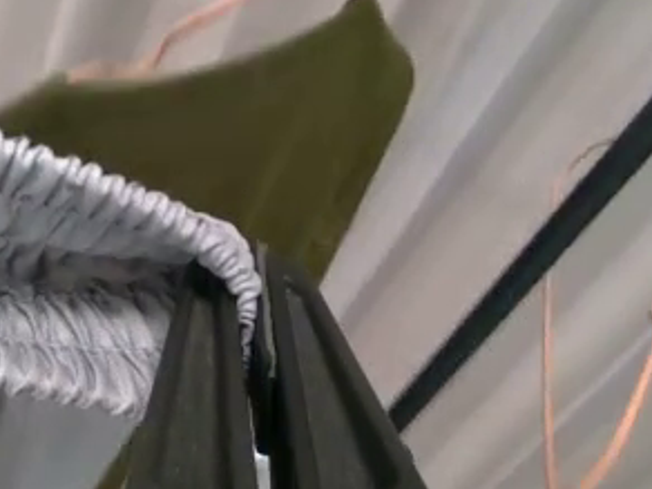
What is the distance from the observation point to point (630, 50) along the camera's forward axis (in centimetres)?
108.0

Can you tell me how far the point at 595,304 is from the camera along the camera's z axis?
1.266 m

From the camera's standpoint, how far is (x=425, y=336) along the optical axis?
51.83 inches

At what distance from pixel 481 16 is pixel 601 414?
2.350 ft

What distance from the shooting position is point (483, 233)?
123.1cm

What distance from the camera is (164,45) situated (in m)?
1.156

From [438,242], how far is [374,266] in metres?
0.112

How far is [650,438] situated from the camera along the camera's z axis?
53.06 inches

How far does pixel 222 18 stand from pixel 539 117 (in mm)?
490

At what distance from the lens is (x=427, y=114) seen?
114.7cm

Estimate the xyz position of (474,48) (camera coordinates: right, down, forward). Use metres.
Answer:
(0.201, -0.276, 1.098)

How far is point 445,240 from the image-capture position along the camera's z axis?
1.242 meters

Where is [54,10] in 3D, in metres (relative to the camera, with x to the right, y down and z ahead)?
(-0.444, -0.387, 1.144)

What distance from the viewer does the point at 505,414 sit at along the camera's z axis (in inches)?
54.42

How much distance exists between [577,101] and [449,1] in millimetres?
232

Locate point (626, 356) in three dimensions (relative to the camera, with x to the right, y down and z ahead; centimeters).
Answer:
(48.5, 18.7, 129.6)
